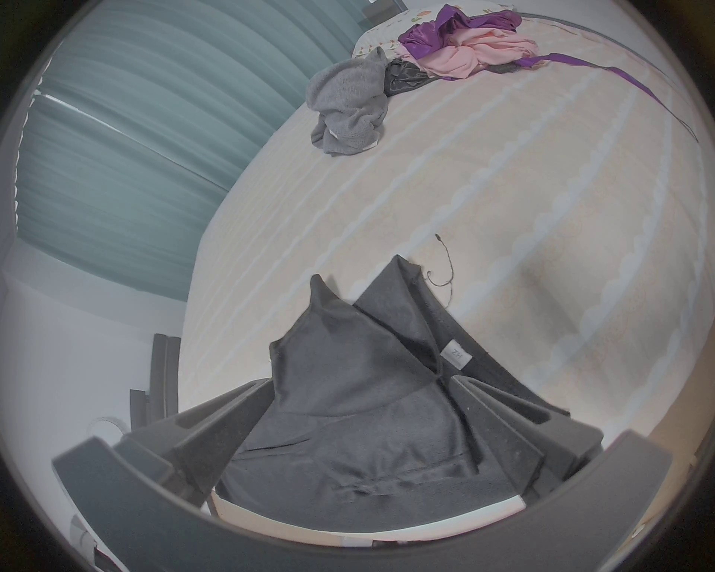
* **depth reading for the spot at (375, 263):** 19.9 centimetres.
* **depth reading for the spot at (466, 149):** 17.0 centimetres.
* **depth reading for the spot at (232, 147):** 101.1 centimetres.
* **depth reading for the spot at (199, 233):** 140.5 centimetres.
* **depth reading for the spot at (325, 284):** 21.9 centimetres.
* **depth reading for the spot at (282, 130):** 75.5 centimetres.
